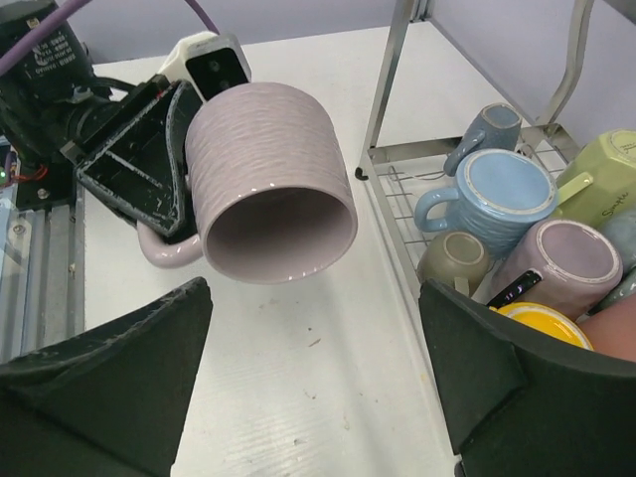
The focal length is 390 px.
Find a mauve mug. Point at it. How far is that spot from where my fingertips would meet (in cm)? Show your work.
Where the fingertips would meet: pixel (315, 287), depth ≈ 14.9 cm
Mauve mug: pixel (272, 201), depth ≈ 27.5 cm
Ahead = object depth - fingertip depth = 27.5 - 14.9 = 12.6 cm
Right of the fingertips ≈ -3.2 cm
Down from the fingertips ≈ -4.6 cm
Total distance = √(ahead² + right² + down²) = √(12.6² + (-3.2)² + (-4.6)²) = 13.8 cm
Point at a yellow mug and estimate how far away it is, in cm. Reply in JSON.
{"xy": [547, 320], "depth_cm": 29.8}
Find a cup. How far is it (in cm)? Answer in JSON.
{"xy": [574, 262], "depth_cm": 33.4}
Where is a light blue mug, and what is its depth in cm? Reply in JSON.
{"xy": [502, 193], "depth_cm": 38.2}
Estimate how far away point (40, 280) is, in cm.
44.8
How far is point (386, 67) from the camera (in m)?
0.415
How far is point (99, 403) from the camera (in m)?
0.074
